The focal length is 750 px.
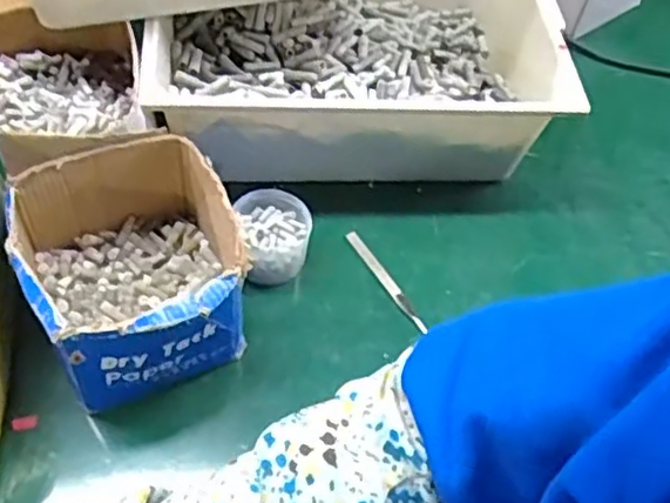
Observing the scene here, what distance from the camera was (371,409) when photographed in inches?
11.78

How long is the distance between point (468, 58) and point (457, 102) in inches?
4.52

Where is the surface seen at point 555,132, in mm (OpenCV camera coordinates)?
(219, -118, 740)

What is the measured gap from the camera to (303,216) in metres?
0.62

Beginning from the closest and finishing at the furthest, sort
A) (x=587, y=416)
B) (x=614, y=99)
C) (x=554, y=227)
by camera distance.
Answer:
(x=587, y=416), (x=554, y=227), (x=614, y=99)

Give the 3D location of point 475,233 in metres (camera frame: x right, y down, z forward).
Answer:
(0.126, -0.016, 0.667)

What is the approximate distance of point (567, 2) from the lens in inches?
31.10

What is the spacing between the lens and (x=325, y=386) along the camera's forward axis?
574mm

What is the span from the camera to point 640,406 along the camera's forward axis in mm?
236

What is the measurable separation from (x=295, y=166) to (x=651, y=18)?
0.48 m

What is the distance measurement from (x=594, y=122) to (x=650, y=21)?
0.19 metres

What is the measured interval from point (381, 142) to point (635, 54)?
0.37 meters

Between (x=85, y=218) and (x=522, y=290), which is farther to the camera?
(x=522, y=290)

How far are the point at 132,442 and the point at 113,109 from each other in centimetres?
26.4

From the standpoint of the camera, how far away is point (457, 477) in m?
0.28

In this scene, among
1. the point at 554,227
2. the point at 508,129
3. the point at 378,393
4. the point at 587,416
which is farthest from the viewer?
the point at 554,227

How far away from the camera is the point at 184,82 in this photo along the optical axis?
64.9 centimetres

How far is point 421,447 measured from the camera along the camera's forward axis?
292 millimetres

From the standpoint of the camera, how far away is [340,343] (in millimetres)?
596

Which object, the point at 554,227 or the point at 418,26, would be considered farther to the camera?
the point at 418,26

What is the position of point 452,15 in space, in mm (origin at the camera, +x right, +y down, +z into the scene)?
(128, -257, 816)

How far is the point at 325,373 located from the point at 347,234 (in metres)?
0.13
